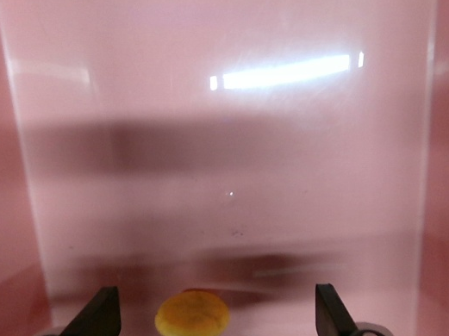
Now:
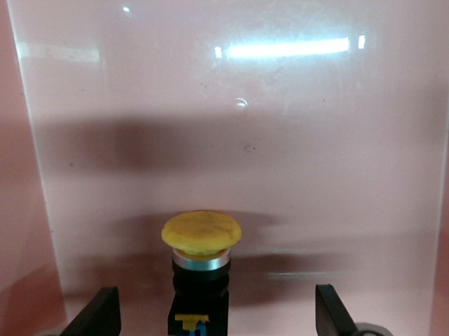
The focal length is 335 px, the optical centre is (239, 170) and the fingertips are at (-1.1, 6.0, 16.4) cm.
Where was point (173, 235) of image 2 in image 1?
[166, 325]
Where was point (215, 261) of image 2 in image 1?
out of view
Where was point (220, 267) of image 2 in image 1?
out of view
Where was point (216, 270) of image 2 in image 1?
out of view
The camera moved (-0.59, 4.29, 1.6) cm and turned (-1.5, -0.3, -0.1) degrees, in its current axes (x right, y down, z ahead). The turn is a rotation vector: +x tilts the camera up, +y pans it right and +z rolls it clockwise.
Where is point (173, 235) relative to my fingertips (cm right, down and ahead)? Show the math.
In image 1: (166, 325)
Lens distortion: small
Corrected for the turn = (166, 325) rotated by (1.5, 0.3, 0.1) degrees = (168, 314)
Disparity in y = 314 - 235 = 79 px
Pixels from centre = 314 - 170 = 144 px
Depth = (focal length * move down - pixels from centre * move ahead) / disparity = (335 * 4.29 - 144 * 1.6) / 79 = (1437.15 - 230.4) / 79 = 1206.75 / 79 = 15.3 cm
Right of the camera = (x - centre x) * depth / focal length = (173 - 239) * 15.3 / 335 = -3.0 cm
Down from the camera = (y - centre y) * depth / focal length = (235 - 170) * 15.3 / 335 = 3.0 cm
Offset = (right, down, depth) - fingertips = (-3.0, 3.0, 15.3) - (-1.1, 6.0, 16.4) = (-1.9, -3.0, -1.1) cm
Between the fingers? no
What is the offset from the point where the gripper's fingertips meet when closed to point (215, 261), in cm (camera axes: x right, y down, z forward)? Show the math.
In image 1: out of view, so can't triangulate
Depth by eye ≈ 15.5 cm
Right of the camera = (x - centre x) * depth / focal length = (215 - 239) * 15.5 / 335 = -1.1 cm
Down from the camera = (y - centre y) * depth / focal length = (261 - 170) * 15.5 / 335 = 4.2 cm
Offset = (right, down, depth) - fingertips = (-1.1, 4.2, 15.5) - (-1.1, 6.0, 16.4) = (0.0, -1.8, -0.9) cm
Between the fingers? no
